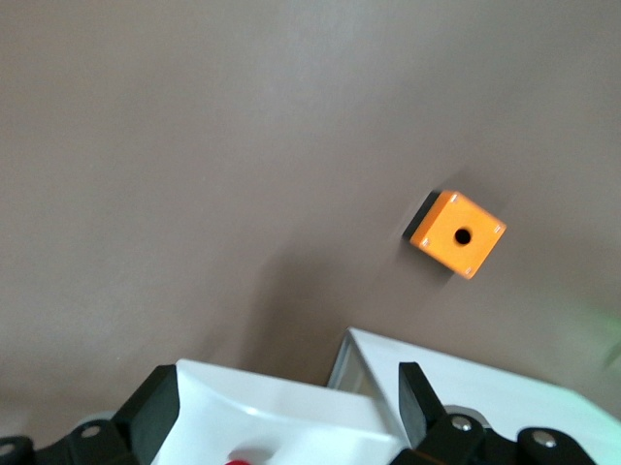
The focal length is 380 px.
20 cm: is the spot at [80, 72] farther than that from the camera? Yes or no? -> Yes
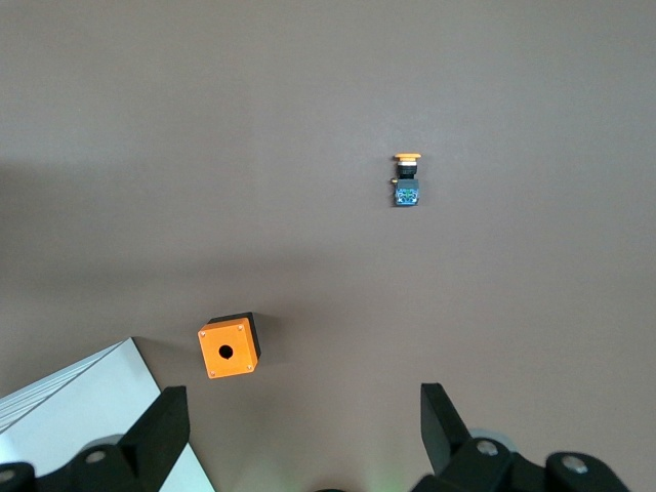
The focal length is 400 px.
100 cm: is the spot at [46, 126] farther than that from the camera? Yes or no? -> No
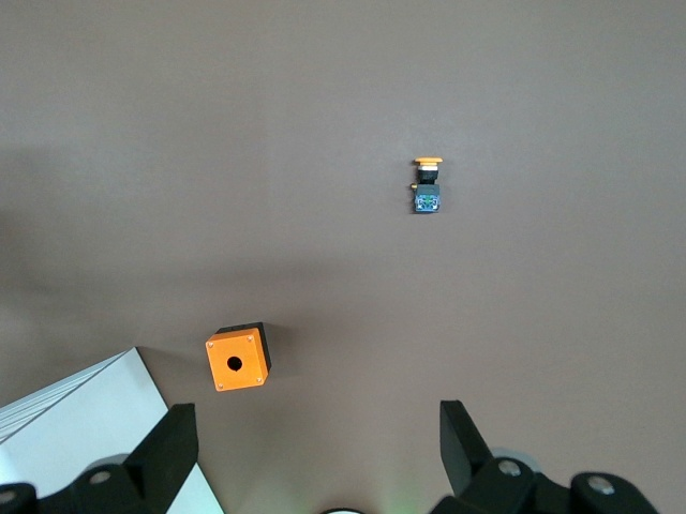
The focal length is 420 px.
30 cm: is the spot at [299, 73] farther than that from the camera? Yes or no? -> Yes
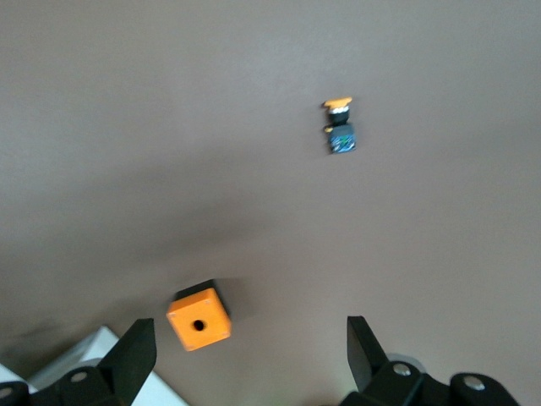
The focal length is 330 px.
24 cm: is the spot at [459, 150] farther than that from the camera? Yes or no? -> Yes
